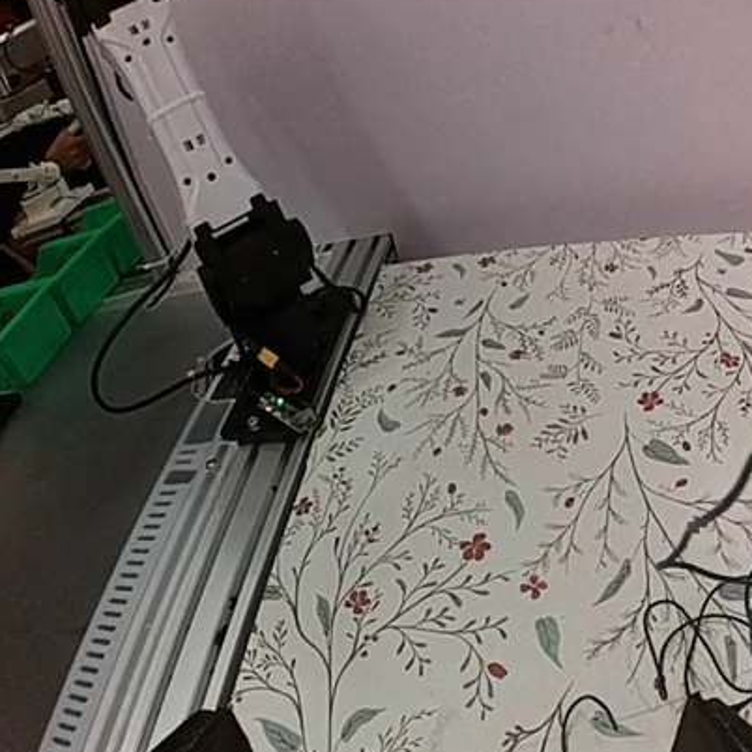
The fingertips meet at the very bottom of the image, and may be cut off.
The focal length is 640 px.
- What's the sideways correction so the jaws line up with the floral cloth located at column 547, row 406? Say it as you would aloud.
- right by seven centimetres
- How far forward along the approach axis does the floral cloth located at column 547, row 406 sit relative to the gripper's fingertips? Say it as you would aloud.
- thirty-five centimetres
